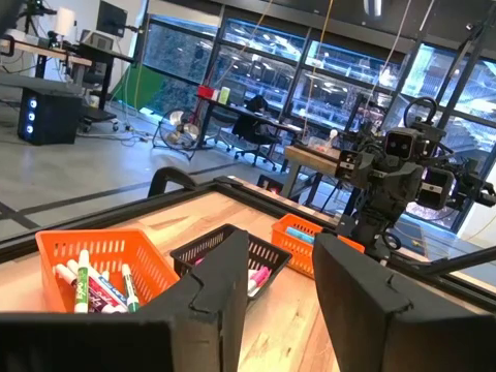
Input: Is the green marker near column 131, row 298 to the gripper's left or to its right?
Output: left
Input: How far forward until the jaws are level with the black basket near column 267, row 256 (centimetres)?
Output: 33.3 cm
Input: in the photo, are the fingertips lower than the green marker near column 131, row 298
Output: no
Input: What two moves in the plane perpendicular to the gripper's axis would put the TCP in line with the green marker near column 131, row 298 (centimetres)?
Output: left 13.0 cm; down 15.8 cm
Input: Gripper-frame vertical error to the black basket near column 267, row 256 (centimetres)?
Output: down 20.6 cm
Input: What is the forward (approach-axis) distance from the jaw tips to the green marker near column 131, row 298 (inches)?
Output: 6.9 in
